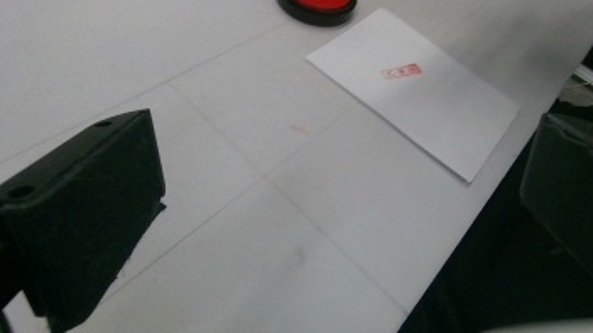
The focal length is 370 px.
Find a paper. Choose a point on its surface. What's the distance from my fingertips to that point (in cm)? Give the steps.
Where the fingertips would meet: pixel (333, 141), depth ≈ 10.8 cm
Paper: pixel (443, 107), depth ≈ 27.8 cm
Ahead = object depth - fingertip depth = 27.8 - 10.8 = 17.0 cm
Right of the fingertips ≈ 9.1 cm
Down from the fingertips ≈ -3.3 cm
Distance = √(ahead² + right² + down²) = √(17.0² + 9.1² + (-3.3)²) = 19.6 cm
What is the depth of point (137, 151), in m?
0.08
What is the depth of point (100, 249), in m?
0.07
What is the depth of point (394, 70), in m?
0.29
